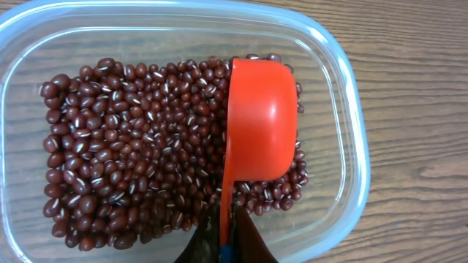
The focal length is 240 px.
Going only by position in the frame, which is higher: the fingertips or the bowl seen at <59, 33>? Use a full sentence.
In the frame, the bowl seen at <59, 33> appears higher than the fingertips.
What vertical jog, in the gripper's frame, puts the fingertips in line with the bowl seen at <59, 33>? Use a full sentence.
Aligning the fingers with the bowl seen at <59, 33>, as seen in the wrist camera, takes a vertical move of 65 millimetres up.
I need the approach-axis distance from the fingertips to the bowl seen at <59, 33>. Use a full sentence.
The forward distance from the fingertips along the gripper's axis to the bowl seen at <59, 33> is 91 millimetres.
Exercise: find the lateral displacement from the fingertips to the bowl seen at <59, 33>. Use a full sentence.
Relative to the jaws, the side-to-side position of the bowl seen at <59, 33> is 112 millimetres left.
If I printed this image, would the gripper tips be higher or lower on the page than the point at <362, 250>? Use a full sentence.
The gripper tips are higher in the image.
